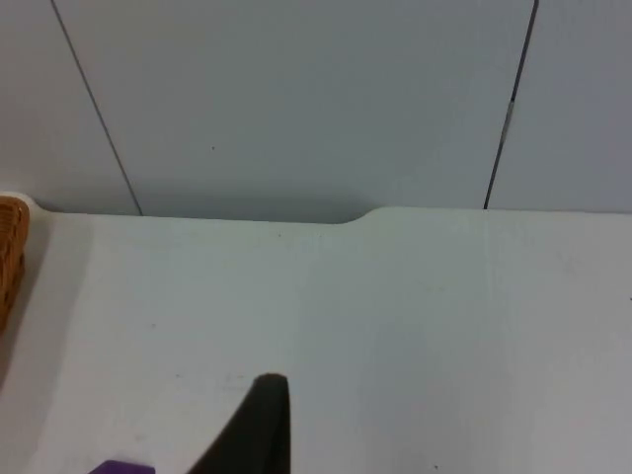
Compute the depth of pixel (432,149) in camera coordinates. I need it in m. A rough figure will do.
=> 0.59
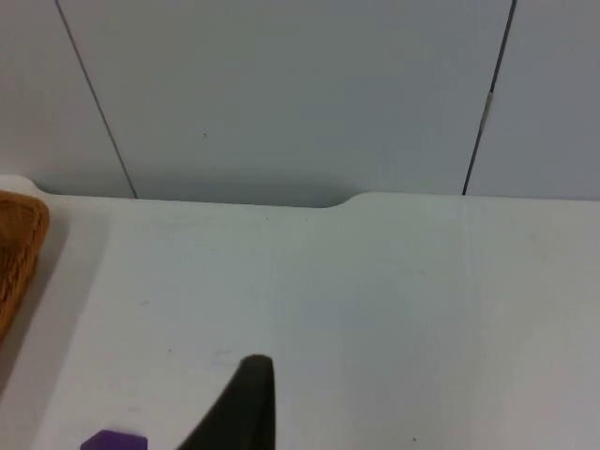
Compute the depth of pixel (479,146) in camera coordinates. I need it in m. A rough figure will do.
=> 0.59
